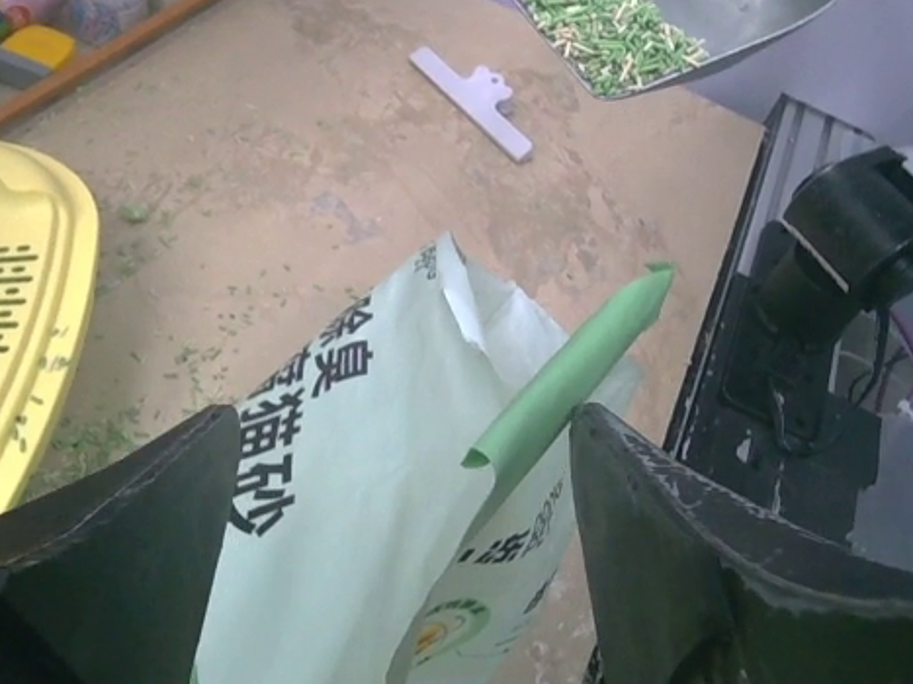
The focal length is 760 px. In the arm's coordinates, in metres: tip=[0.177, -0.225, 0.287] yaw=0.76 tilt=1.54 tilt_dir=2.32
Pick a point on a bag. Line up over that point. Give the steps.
Bag: pixel (403, 526)
Spot straight below the gripper: (355, 589)
Offset right in the picture ≈ 0.011 m
Offset up in the picture ≈ 0.014 m
Picture right, in the arm's axes = (cos(yaw), sin(yaw)) = (cos(0.76), sin(0.76)) = (0.725, 0.689)
Picture up, in the arm's axes = (-sin(yaw), cos(yaw)) = (-0.689, 0.725)
Move = offset right * picture right + offset up * picture up = 0.011 * (0.725, 0.689) + 0.014 * (-0.689, 0.725) = (-0.002, 0.018) m
Goal = tip + move = (0.177, -0.225) + (-0.002, 0.018) = (0.175, -0.207) m
Length of the move = sqrt((-0.002)^2 + 0.018^2) = 0.018 m
Already lined up (within 0.02 m)? 0.018 < 0.02, so yes
